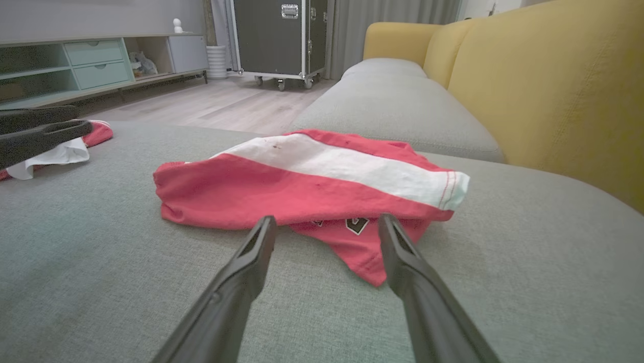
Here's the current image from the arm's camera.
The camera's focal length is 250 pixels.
more distant of the garment located at (303, 182) / the black wheeled case located at (282, 33) = black wheeled case
nearer of the spot at (288, 106) and the spot at (502, 325) = spot at (502, 325)
line length the black wheeled case located at (282, 33) to the garment located at (303, 182) (cm) = 266
farther from lens, the spot at (511, 299) or the spot at (212, 101) = spot at (212, 101)
